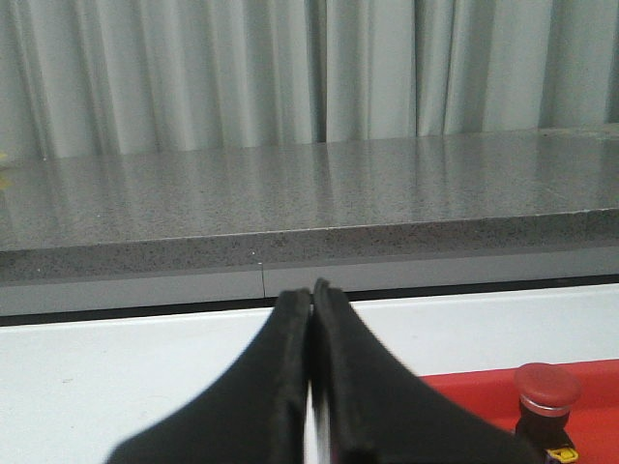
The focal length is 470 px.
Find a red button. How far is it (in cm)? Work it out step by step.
Position in the image: (545, 384)
Endpoints: (519, 392), (579, 383)
Size in the image = sqrt((579 - 519)**2 + (392 - 383)**2) = 61 px
Actual size ~ 3.7 cm
Depth = focal length * actual size / size in the image = 470 * 3.7 / 61 = 28.5 cm
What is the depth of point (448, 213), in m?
0.56
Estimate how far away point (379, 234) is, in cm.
54.6
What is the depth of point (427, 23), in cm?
97.4
